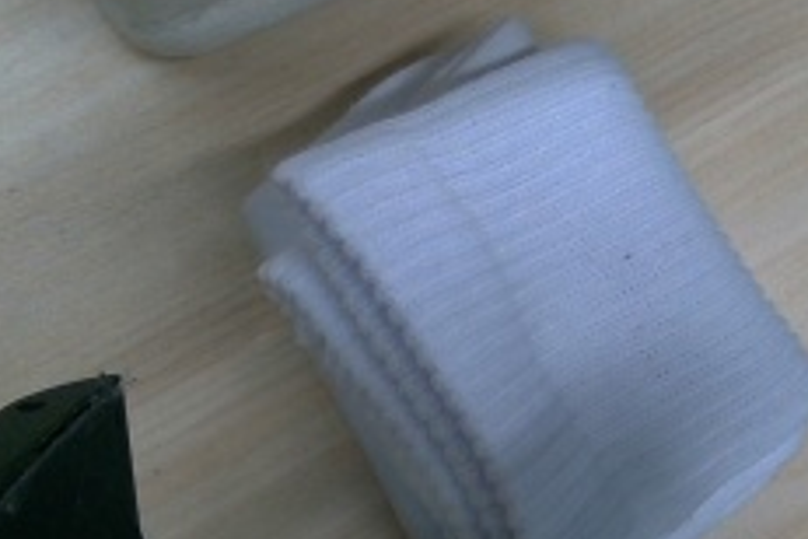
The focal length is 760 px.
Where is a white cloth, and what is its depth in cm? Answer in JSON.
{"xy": [550, 337], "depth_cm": 10.7}
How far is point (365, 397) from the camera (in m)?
0.108
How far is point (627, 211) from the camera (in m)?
0.114
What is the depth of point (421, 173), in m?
0.102
